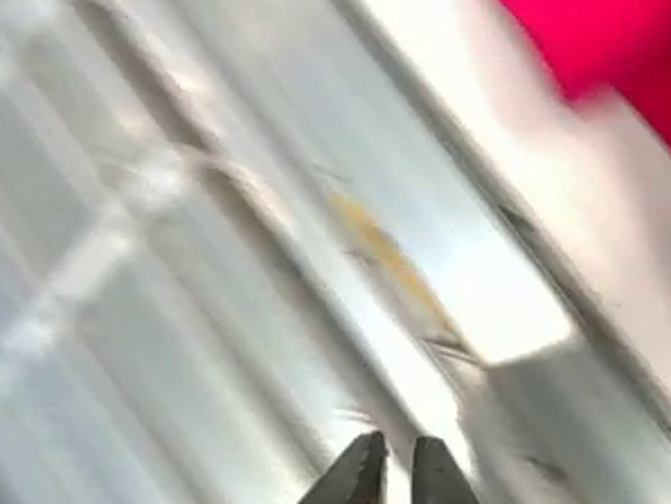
Find the distance between the rails seen at column 55, row 214 and the camera. No need to be exact.
Answer:
From the lens, the rails seen at column 55, row 214 are about 20 centimetres away.
Let me know whether the table seen at column 660, row 214 is farther from the camera than 6 centimetres. Reply YES or NO.
Answer:
YES
In this picture, how far from the camera is the surface at column 251, row 241? No need to be exact.
Answer:
By my estimate, the surface at column 251, row 241 is 18 centimetres from the camera.
Estimate the distance from the camera to the surface at column 564, row 246. No need to be exact.
Answer:
The surface at column 564, row 246 sits 15 centimetres from the camera.
